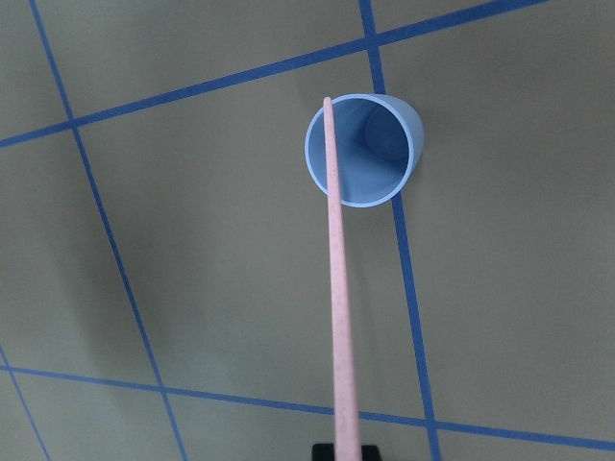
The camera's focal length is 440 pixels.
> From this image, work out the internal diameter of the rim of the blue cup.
7.4 cm
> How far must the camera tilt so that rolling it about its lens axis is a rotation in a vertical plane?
58°
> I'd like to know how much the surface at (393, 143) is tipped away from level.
1°
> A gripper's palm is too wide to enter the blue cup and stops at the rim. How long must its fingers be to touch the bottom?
10.3 cm
